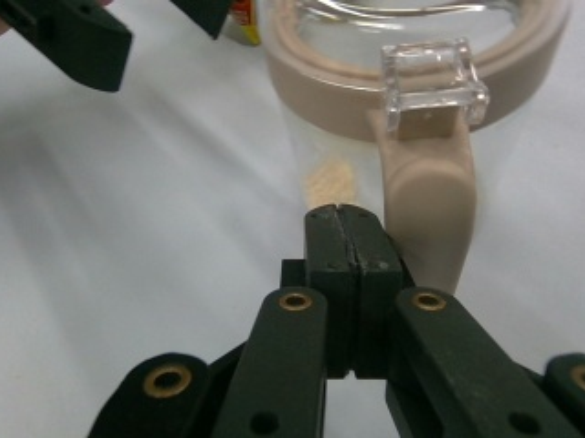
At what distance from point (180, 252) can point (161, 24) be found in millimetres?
213

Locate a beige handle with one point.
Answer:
(426,196)

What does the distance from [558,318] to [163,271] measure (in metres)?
0.16

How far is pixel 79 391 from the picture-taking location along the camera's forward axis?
15.9 centimetres

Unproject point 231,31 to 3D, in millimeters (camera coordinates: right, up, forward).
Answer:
(-42, 131, 278)

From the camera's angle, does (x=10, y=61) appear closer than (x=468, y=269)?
No

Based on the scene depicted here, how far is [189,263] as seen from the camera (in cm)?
18.3

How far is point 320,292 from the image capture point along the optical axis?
0.256ft

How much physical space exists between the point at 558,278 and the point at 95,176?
0.23 meters

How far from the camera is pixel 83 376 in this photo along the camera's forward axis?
16.3 cm

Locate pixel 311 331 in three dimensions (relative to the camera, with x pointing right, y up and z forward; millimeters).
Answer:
(3, -18, 63)

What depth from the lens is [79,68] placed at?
10.7 centimetres

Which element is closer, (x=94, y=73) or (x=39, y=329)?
(x=94, y=73)

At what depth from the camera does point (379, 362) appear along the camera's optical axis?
7.8cm

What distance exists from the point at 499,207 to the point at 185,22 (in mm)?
263

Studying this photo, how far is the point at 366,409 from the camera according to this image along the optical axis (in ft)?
0.45

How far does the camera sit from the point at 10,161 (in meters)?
0.25

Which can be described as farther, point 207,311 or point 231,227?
point 231,227
